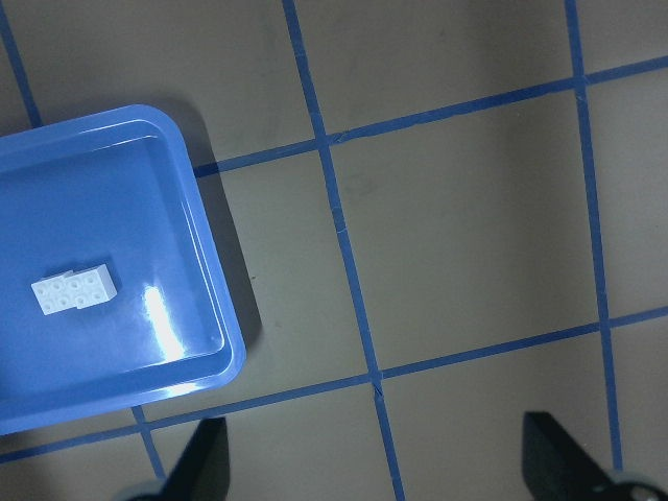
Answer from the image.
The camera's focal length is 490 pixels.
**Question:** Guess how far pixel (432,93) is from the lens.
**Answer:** ~43.5 centimetres

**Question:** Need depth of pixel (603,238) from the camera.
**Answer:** ~47.1 centimetres

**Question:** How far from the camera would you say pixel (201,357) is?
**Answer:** ~48.5 centimetres

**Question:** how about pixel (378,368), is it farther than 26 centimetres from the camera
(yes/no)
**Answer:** yes

